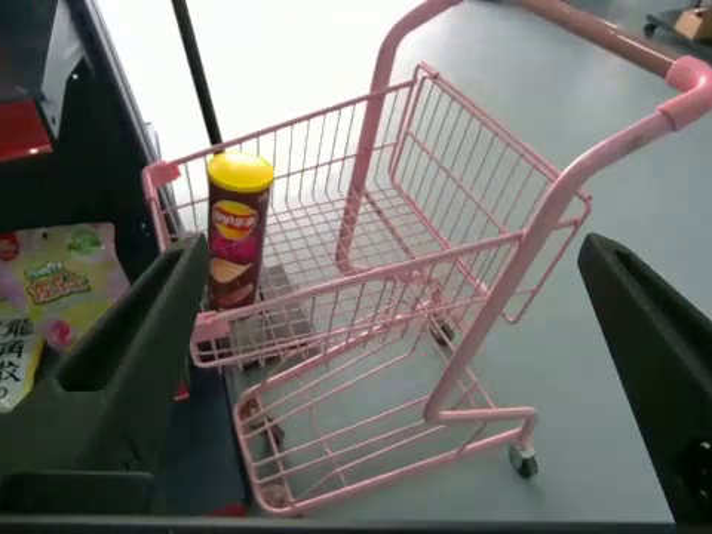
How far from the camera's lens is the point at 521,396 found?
50.17 inches

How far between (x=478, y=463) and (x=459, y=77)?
1910mm

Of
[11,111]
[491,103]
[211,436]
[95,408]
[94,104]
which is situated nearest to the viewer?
[95,408]

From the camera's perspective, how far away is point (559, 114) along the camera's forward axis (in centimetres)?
224.8

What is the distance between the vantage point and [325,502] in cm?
107.3

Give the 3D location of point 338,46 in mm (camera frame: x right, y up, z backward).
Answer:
(-96, 1185, -2616)

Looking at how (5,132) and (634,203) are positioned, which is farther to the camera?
(634,203)

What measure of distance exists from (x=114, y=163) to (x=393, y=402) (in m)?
0.83

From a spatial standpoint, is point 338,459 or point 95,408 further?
point 338,459

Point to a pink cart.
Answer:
(476,177)

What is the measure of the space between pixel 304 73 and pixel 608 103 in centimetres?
147.4

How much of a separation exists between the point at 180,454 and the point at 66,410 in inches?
40.97

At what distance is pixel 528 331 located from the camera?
1401 mm

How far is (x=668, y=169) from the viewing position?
1935 mm

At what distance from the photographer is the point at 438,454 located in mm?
1134

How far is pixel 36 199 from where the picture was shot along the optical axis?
74.8cm

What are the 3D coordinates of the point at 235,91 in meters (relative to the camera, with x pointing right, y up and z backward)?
(-0.572, 0.826, -2.283)

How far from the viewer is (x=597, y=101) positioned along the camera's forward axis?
7.636 ft
